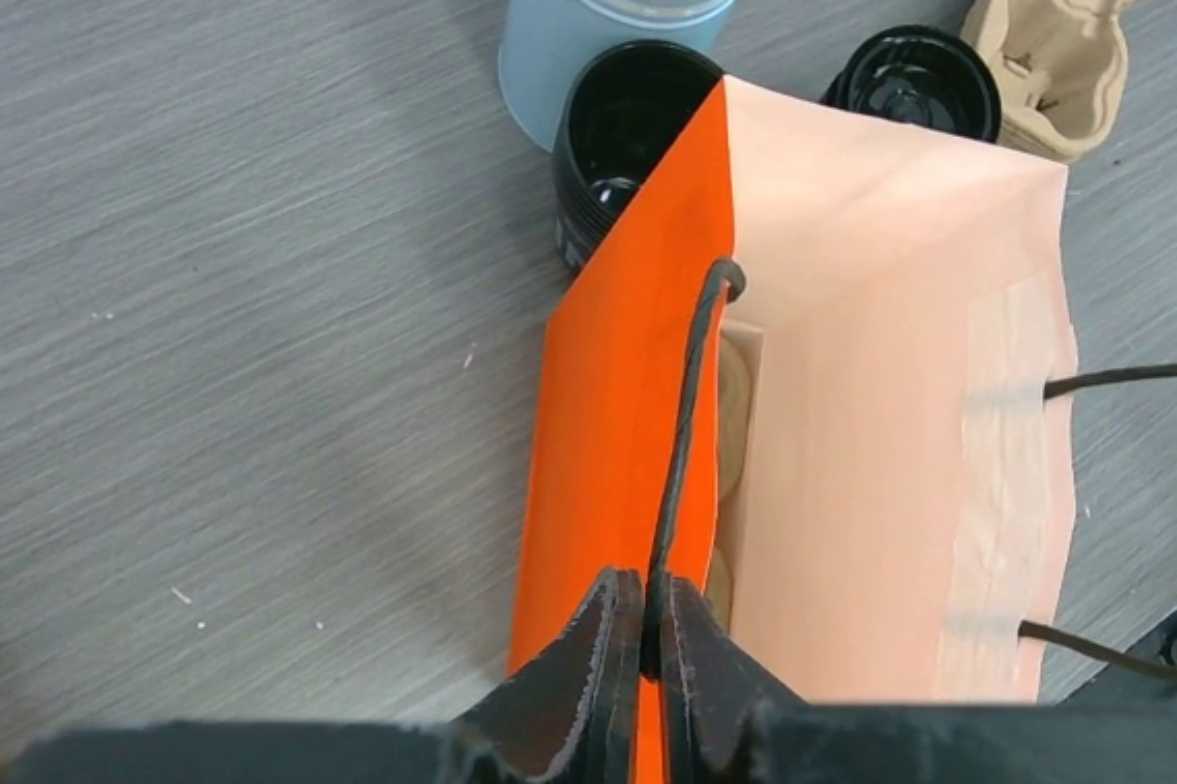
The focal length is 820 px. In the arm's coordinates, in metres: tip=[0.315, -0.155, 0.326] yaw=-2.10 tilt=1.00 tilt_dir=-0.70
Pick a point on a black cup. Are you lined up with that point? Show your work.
Black cup: pixel (913, 75)
Spot straight below the gripper: (510, 575)
Gap right in the image ~ 0.208 m
Gap up in the image ~ 0.273 m
Image right, in the arm's axes = (cos(yaw), sin(yaw)) = (cos(-2.10), sin(-2.10)) = (-0.505, -0.863)
Image up, in the arm's axes = (-sin(yaw), cos(yaw)) = (0.863, -0.505)
Move = gap right * image right + gap up * image up = 0.208 * (-0.505, -0.863) + 0.273 * (0.863, -0.505) = (0.131, -0.317) m
New position = tip + move = (0.315, -0.155) + (0.131, -0.317) = (0.446, -0.472) m
Distance to move = sqrt(0.131**2 + (-0.317)**2) = 0.343 m
Lined up (within 0.02 m)? 0.343 >= 0.02, so no
